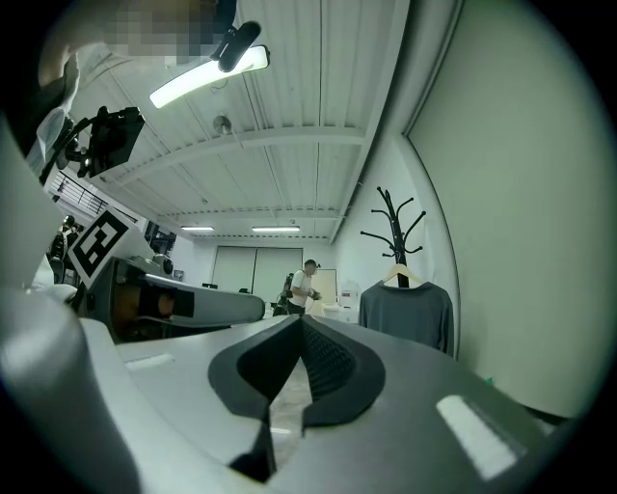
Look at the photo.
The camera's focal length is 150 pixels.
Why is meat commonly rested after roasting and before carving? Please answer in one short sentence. Resting helps the meat retain more of its juices when it is carved.
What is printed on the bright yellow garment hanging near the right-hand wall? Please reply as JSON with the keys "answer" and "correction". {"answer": null, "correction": "The garment hanging near the right-hand wall is dark grey, not bright yellow, and no print is visible on it."}
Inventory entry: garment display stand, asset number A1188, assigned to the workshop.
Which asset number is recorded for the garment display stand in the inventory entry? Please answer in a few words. A1188
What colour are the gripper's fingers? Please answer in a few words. Black
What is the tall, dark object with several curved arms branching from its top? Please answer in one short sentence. It is a coat rack.
What distance is the black coat rack at pixel [395, 227] from the camera at? 0.79 m or so.
